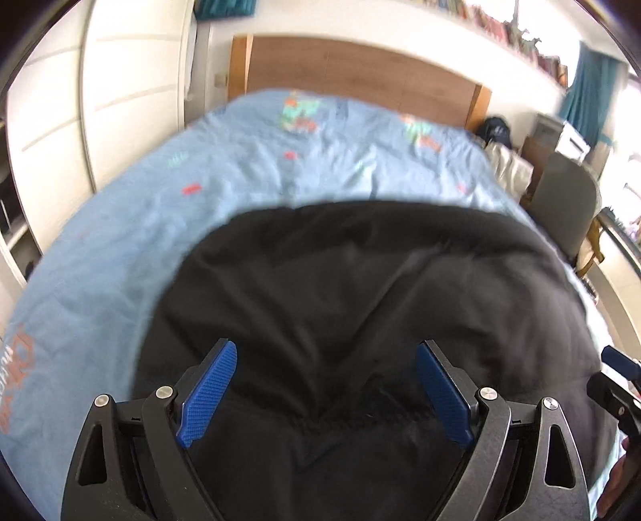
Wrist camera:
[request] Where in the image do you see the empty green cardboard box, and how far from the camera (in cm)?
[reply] not in the image
